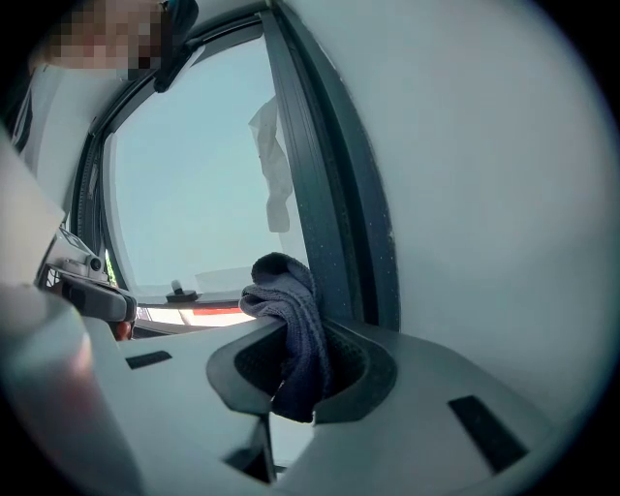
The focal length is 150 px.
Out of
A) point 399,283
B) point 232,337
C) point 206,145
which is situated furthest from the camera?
point 206,145

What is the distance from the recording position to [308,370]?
0.081 metres

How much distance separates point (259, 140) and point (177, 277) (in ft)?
1.402

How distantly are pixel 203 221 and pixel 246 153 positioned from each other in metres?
0.190

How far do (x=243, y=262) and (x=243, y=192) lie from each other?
0.160 m

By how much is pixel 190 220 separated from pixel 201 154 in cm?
16.7

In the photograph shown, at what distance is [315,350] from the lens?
83mm

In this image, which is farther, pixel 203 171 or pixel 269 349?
pixel 203 171

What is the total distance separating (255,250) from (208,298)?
0.610ft

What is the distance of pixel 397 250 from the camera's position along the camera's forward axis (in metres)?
0.087

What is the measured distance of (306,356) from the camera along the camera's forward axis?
0.269ft

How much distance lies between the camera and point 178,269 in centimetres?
33.5

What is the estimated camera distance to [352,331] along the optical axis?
0.074 metres

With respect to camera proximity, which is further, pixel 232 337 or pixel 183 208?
pixel 183 208

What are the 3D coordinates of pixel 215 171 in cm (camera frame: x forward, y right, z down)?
(28.7, -21.9, -17.0)

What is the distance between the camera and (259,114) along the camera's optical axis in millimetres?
239

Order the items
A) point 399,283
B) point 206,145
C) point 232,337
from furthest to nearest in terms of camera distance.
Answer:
1. point 206,145
2. point 399,283
3. point 232,337

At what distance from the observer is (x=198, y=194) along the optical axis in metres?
0.297

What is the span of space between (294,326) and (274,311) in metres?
0.018

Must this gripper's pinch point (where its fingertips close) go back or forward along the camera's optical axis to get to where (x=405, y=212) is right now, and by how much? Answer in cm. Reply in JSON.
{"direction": "back", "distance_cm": 3.1}

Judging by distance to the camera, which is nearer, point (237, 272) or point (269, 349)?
point (269, 349)

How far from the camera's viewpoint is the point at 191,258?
1.076 ft

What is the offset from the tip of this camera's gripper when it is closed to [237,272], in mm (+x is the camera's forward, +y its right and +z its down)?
(227, -168, 16)

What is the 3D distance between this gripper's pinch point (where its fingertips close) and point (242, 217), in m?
0.271

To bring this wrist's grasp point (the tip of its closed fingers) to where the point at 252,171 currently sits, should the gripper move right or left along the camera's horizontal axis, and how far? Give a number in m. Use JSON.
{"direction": "left", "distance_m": 0.117}

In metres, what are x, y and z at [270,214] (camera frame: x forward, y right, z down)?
(0.219, -0.060, -0.046)

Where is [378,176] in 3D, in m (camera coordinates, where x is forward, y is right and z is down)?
(0.088, 0.046, -0.045)
